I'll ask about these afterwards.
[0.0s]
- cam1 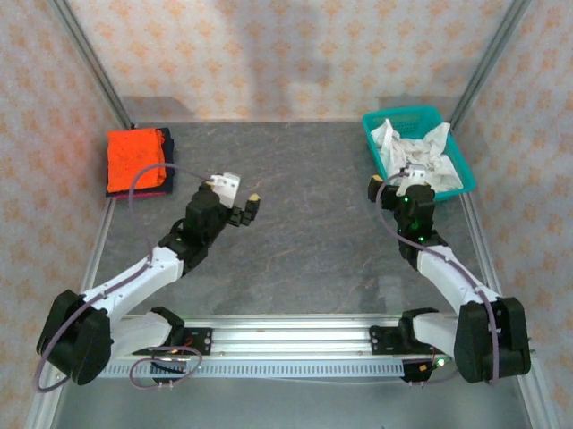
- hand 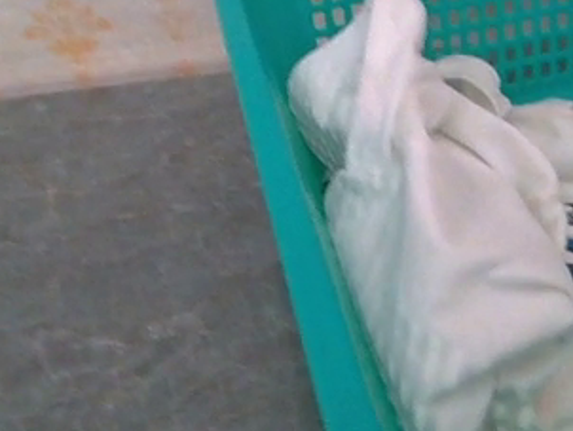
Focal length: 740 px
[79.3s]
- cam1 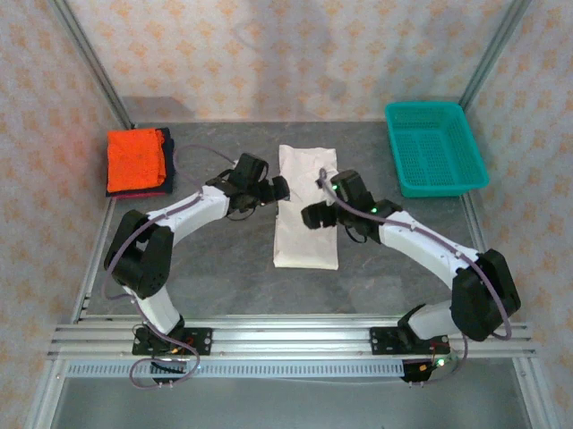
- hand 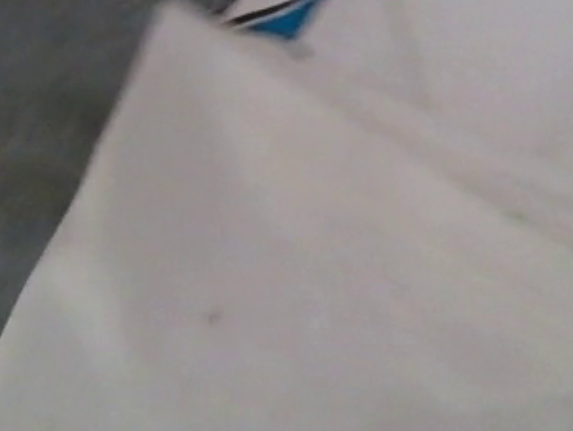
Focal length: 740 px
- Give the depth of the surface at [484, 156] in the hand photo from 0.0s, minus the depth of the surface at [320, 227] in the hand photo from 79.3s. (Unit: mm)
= 73
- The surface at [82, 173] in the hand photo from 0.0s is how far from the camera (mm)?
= 442
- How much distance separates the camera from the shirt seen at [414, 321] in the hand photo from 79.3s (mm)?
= 206
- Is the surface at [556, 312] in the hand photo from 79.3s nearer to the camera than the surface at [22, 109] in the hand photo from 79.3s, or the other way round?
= surface at [556, 312] in the hand photo from 79.3s
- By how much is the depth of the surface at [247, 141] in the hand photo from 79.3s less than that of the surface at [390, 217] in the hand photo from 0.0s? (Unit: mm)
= 51
